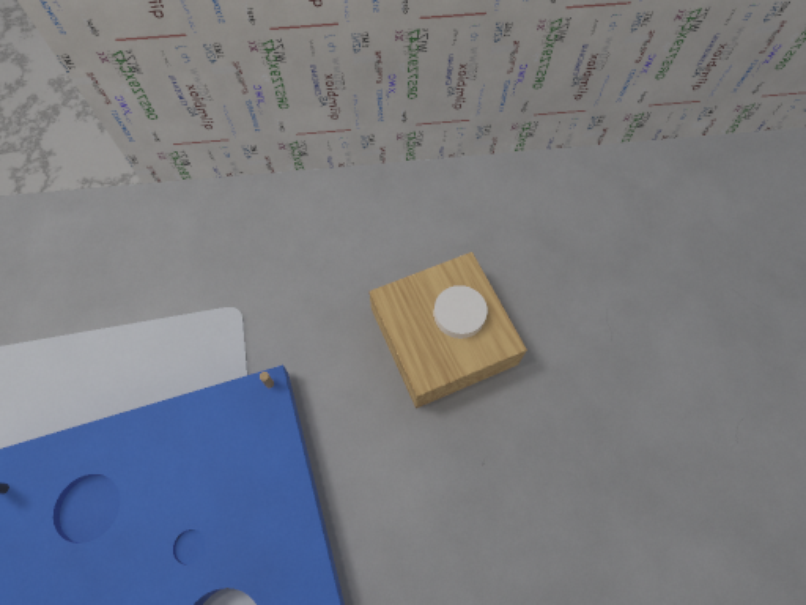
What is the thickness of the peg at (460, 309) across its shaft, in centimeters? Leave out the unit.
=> 3.4
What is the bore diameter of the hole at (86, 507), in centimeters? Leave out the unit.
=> 3.8
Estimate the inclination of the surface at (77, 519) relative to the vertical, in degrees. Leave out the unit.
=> 90
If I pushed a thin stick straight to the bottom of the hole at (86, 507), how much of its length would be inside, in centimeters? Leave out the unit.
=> 0.7
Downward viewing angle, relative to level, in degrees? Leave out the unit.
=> 65
